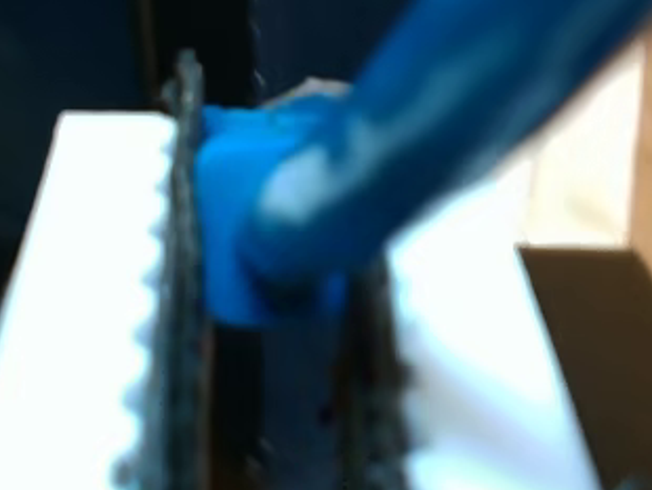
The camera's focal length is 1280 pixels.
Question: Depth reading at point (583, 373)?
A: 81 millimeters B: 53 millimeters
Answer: A

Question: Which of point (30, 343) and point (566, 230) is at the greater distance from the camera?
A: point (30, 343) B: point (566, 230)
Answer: B

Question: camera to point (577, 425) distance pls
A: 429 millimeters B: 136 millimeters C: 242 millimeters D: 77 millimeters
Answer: D

